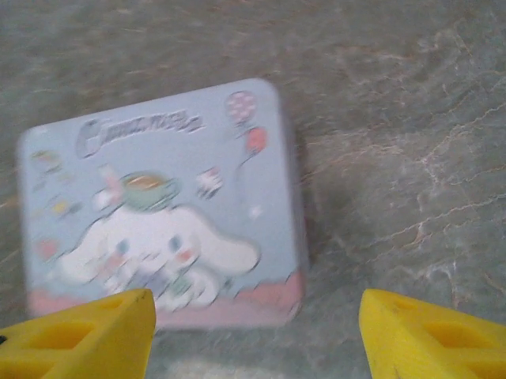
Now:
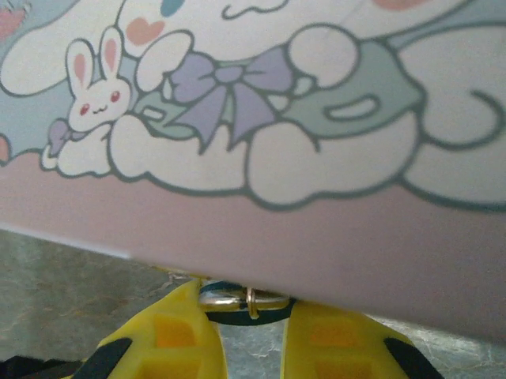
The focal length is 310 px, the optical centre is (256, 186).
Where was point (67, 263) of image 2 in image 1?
out of view
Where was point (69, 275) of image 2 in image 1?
out of view
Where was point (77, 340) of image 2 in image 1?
out of view
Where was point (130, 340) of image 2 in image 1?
on the gripper
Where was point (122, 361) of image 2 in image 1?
on the gripper
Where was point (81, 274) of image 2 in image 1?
out of view
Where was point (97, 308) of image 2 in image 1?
out of view
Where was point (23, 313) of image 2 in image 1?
out of view
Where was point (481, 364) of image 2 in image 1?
out of view
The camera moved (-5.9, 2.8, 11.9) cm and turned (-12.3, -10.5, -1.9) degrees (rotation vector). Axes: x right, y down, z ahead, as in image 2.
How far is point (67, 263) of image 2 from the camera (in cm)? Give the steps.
In image 1: out of view, so can't triangulate
Depth ~ 26.2 cm
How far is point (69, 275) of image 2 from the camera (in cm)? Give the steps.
In image 1: out of view, so can't triangulate
Depth ~ 26.4 cm
